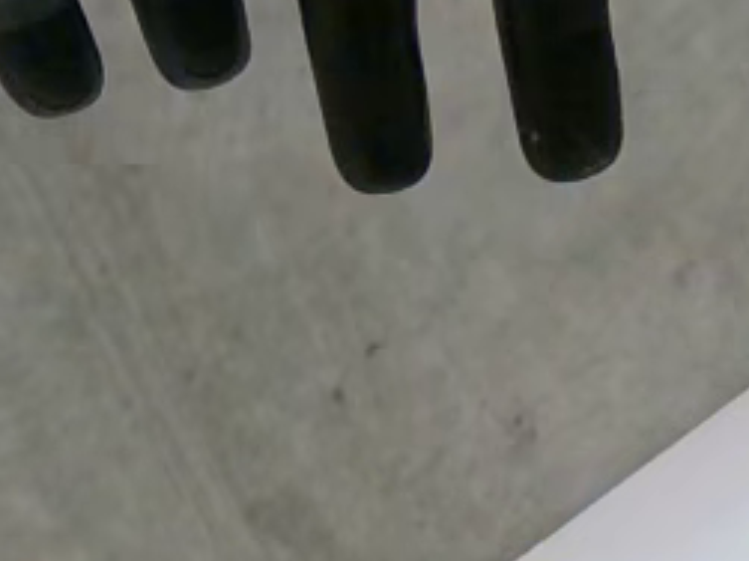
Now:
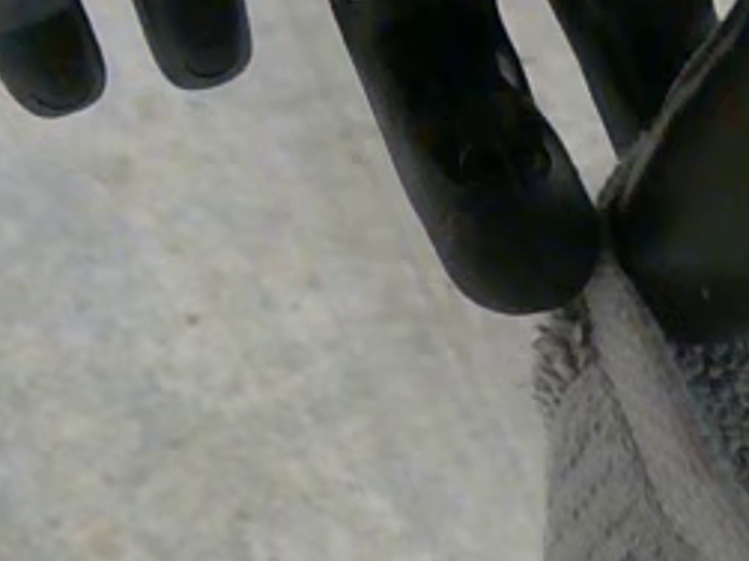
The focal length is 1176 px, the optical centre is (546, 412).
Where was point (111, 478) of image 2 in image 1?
out of view
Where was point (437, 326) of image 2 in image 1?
[91, 310]
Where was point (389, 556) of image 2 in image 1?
[38, 558]
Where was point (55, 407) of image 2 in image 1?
out of view
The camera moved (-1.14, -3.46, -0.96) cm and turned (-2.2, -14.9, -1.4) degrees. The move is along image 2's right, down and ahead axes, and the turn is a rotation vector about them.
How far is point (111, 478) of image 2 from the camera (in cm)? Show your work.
Same point in image 1: out of view, so can't triangulate
Depth ≈ 60.3 cm
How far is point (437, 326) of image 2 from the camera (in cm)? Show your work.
Same point in image 1: (91, 310)
Lens distortion: small
Without the rotation = (91, 310) rotated by (2.2, 14.9, 1.4) degrees = (419, 265)
Parallax in y = 265 - 326 = -61 px
Pixels from centre = 265 - 412 = -147 px
Depth = (focal length × move down - pixels from centre × move ahead) / parallax = (1176 × (-3.46) - (-147) × (-0.96)) / (-61) = (-4068.96 - 141.12) / (-61) = -4210.08 / (-61) = 69.0 cm
